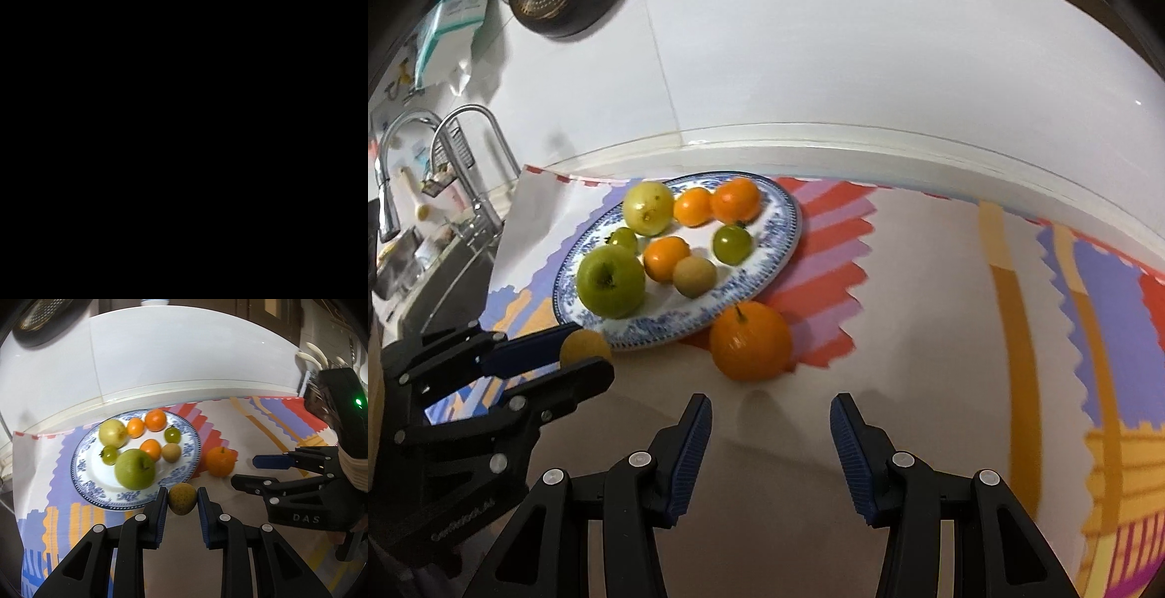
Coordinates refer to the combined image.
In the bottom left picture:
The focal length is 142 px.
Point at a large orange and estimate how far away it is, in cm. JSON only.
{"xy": [220, 461], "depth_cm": 16.9}
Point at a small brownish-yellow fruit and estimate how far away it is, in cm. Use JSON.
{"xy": [182, 499], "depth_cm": 10.6}
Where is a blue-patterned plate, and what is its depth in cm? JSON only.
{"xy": [193, 446], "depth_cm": 21.2}
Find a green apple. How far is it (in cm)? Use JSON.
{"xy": [135, 469], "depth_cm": 14.3}
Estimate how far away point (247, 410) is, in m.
0.326
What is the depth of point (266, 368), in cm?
32.0
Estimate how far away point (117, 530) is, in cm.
6.8
